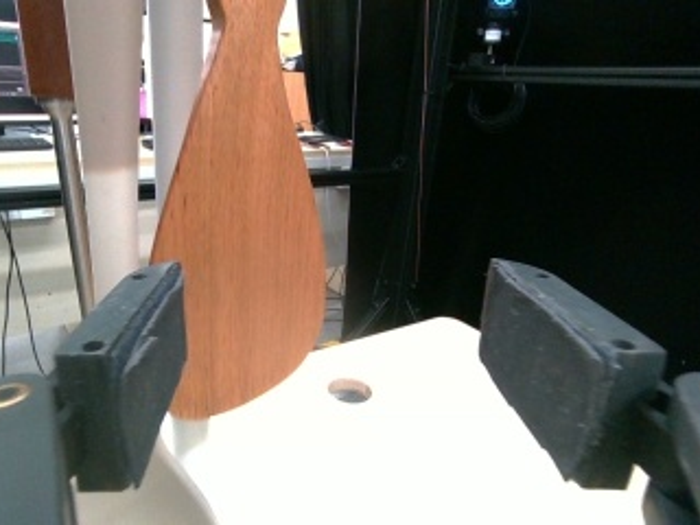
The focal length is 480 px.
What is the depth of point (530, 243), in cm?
129.4
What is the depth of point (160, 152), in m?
0.167
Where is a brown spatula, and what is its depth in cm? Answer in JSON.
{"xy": [239, 230], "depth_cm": 15.1}
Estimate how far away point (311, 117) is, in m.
2.180
